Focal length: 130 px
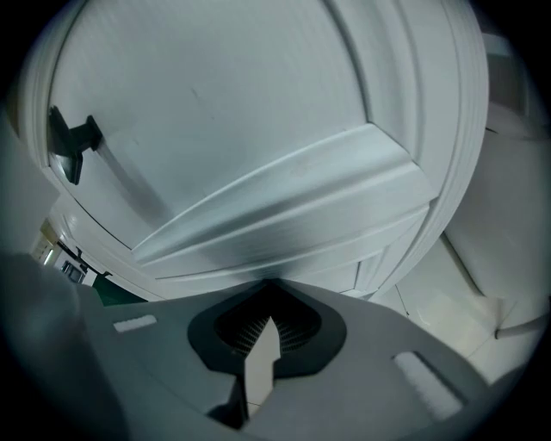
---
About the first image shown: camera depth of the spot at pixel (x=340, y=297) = 2.7 inches.
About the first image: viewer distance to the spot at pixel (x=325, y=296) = 2.8 inches.
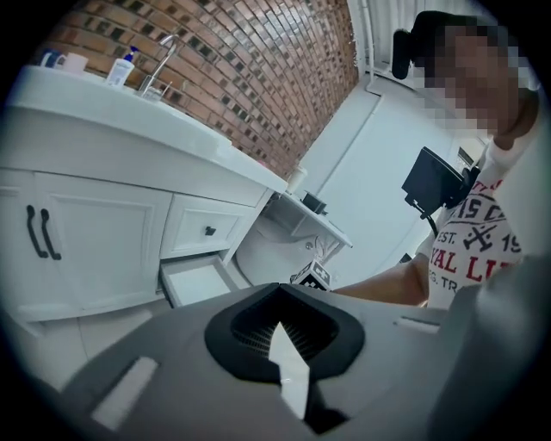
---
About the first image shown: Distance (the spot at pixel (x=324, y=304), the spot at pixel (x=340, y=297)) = 0.5 inches.
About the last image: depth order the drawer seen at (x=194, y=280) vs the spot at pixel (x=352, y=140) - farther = The spot at pixel (x=352, y=140).
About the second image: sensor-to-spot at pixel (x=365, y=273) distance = 42.6 inches.
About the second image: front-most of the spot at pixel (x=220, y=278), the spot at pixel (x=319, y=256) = The spot at pixel (x=220, y=278).
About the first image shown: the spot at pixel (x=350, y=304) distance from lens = 2.3 inches.
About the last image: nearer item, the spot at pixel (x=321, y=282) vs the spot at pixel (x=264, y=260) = The spot at pixel (x=321, y=282).
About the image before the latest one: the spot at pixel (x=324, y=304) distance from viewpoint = 2.5 inches.
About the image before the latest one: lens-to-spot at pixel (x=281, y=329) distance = 3.3 inches.
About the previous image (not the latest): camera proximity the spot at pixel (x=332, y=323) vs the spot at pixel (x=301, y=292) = The spot at pixel (x=332, y=323).
